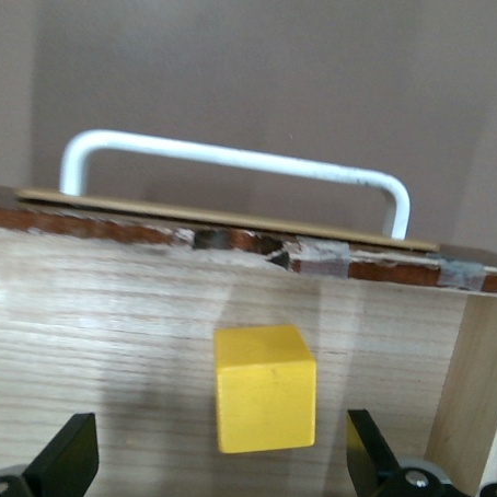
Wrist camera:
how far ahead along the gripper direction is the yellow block 1.5 inches
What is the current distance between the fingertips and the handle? 5.2 inches
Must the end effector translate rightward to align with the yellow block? yes
